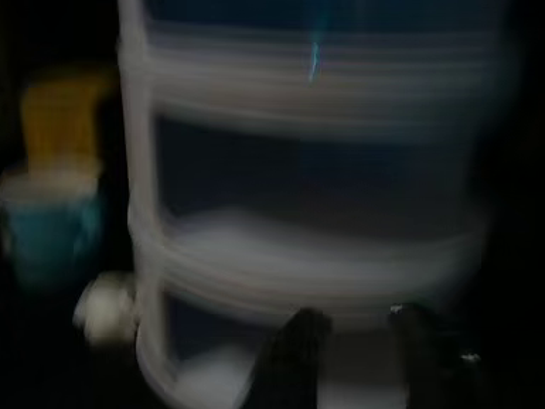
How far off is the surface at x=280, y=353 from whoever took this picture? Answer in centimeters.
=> 9.2cm, roughly.
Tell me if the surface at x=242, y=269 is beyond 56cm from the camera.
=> no
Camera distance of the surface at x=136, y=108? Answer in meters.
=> 0.308m or so.
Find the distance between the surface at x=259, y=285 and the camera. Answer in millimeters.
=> Around 302mm.
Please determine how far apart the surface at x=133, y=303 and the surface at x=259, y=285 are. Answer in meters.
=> Estimated: 0.167m.
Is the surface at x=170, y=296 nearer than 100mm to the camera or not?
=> no
